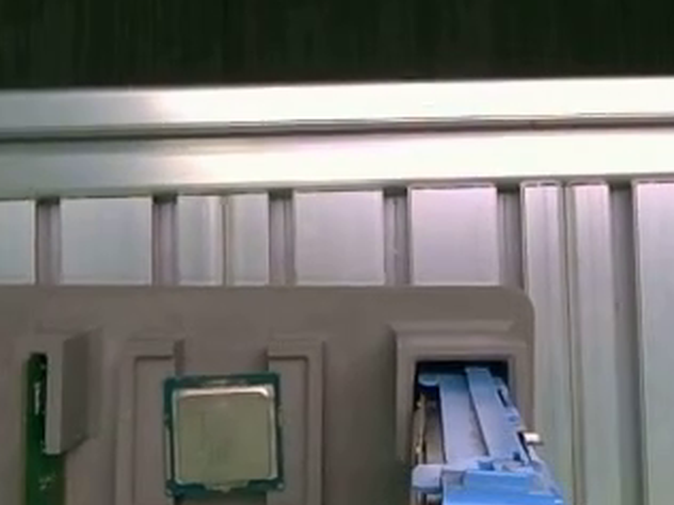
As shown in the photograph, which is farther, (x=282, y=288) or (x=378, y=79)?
(x=378, y=79)

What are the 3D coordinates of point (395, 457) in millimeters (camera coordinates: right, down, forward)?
(20, 68, 286)

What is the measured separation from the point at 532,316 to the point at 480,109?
7.4 centimetres

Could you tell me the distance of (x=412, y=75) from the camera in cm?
107.7

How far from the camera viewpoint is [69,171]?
29.9 centimetres

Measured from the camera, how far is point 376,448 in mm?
286

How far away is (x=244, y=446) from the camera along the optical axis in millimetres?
278

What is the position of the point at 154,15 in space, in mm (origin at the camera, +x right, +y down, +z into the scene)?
(-232, -304, 1092)

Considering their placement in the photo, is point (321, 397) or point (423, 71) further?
point (423, 71)

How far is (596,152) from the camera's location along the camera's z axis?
0.950ft

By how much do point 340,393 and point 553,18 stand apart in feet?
2.963

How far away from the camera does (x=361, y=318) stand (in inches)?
11.29

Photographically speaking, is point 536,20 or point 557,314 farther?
point 536,20

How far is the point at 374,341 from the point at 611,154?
0.347 feet

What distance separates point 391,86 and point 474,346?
0.097m

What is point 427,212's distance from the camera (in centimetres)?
29.3

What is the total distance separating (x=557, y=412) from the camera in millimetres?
291

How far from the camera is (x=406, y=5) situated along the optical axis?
42.38 inches

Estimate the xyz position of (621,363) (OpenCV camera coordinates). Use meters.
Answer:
(0.100, 0.039, 0.290)

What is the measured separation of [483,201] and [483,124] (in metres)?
0.027

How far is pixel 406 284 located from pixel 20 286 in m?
0.129
